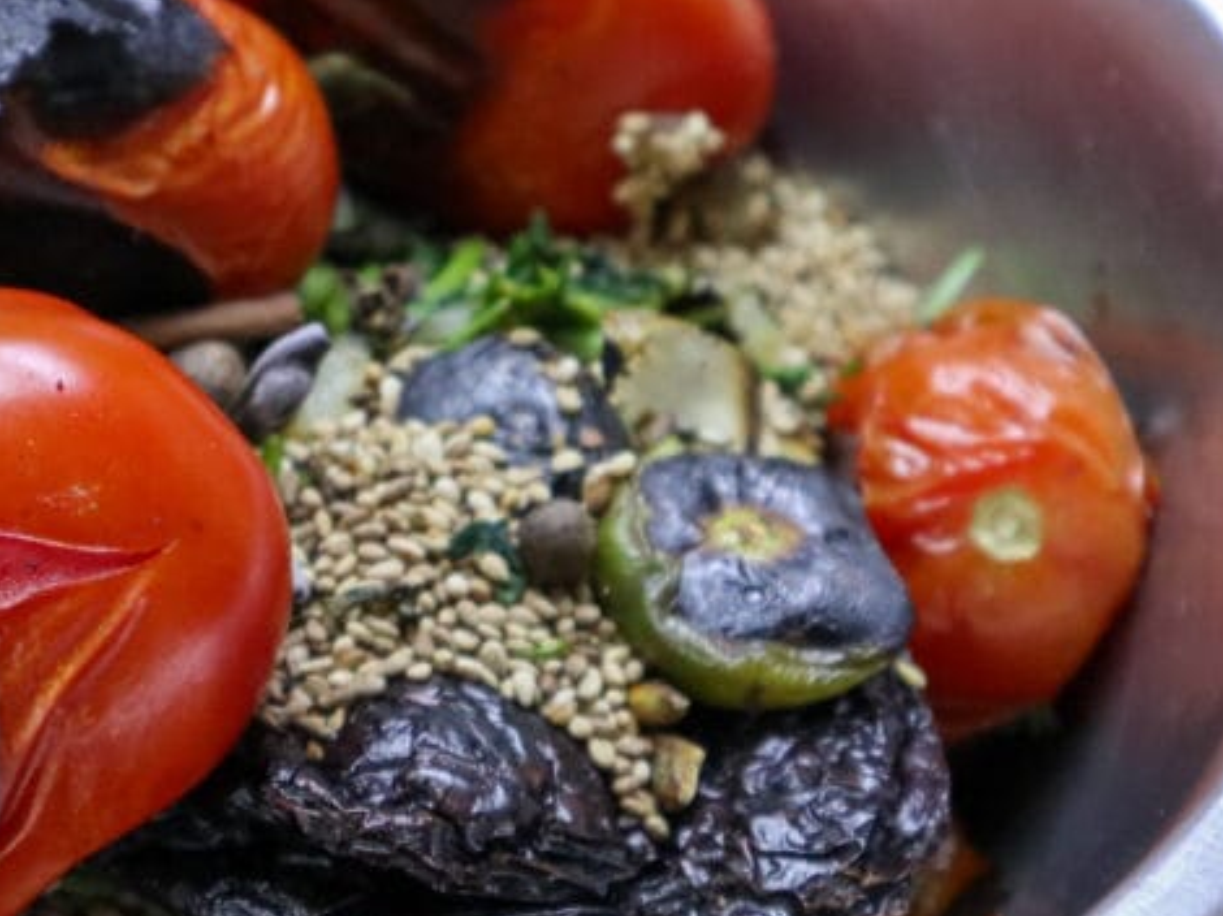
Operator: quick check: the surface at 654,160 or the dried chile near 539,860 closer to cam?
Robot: the dried chile near 539,860
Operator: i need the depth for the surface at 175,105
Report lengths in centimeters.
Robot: 29.6 cm
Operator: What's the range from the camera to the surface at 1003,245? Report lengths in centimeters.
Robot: 33.9 cm
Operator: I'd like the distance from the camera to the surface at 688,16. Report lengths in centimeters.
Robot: 33.0 cm
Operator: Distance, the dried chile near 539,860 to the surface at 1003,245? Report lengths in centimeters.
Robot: 9.3 cm
